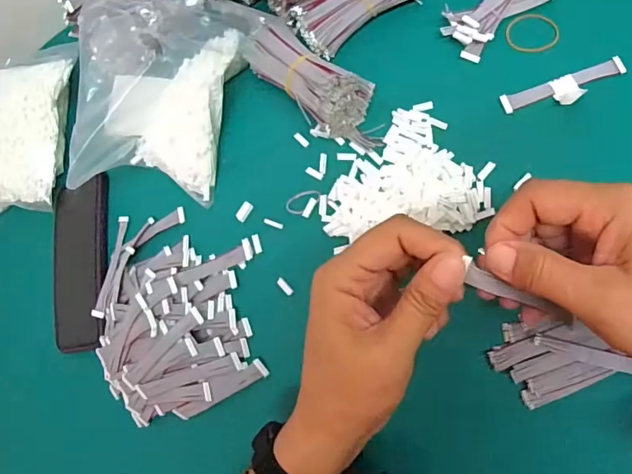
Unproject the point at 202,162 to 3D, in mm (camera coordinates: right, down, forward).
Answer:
(-88, -56, 378)

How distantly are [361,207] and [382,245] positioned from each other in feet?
0.32

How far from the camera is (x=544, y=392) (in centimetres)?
26.4

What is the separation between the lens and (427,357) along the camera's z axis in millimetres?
291

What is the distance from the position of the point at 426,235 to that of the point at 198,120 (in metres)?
0.21

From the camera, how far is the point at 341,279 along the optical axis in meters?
0.24

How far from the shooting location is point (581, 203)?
190 mm

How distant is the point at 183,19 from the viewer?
1.219ft

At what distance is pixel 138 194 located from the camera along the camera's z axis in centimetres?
42.8

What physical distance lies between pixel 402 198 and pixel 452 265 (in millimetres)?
103

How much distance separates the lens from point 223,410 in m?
0.36

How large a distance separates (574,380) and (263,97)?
0.997ft

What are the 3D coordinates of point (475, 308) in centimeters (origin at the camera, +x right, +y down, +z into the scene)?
(9.5, 4.3, 29.3)

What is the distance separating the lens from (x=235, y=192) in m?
0.39

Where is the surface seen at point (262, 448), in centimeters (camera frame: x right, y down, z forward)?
(-3.5, 11.6, 26.6)

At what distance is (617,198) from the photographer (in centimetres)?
18.3
